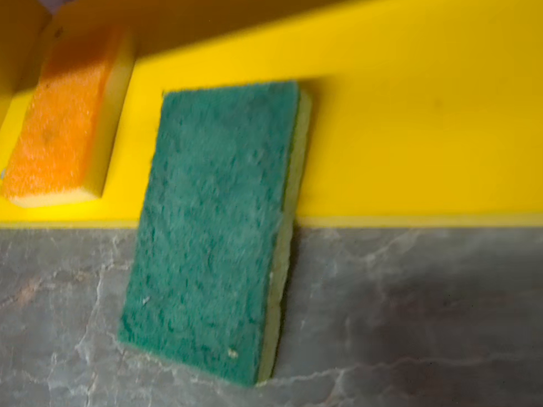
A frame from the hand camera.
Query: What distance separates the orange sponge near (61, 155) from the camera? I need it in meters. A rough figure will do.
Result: about 0.22 m
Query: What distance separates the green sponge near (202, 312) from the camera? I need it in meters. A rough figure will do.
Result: about 0.15 m
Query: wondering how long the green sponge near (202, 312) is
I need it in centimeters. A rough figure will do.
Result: about 12 cm
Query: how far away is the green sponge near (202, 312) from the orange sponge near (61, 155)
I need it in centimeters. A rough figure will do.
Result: about 13 cm
